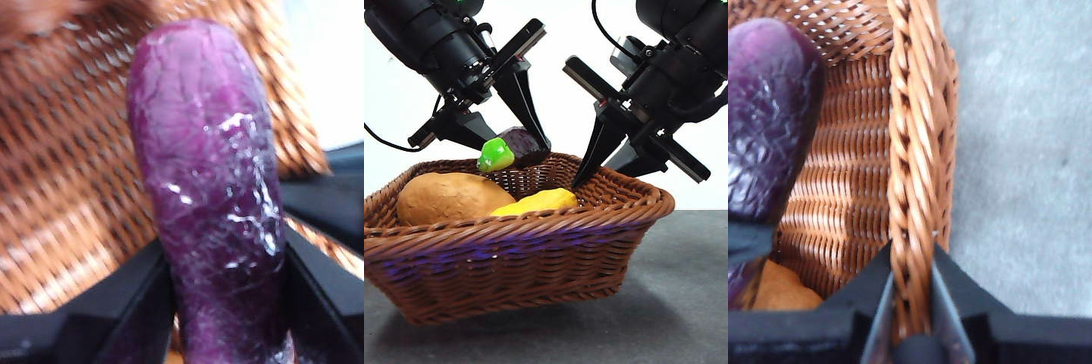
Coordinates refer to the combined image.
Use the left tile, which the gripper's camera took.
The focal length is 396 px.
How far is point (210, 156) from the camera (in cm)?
8.5
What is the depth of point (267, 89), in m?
0.18
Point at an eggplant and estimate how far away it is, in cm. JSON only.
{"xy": [206, 163], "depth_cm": 8.5}
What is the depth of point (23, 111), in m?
0.18
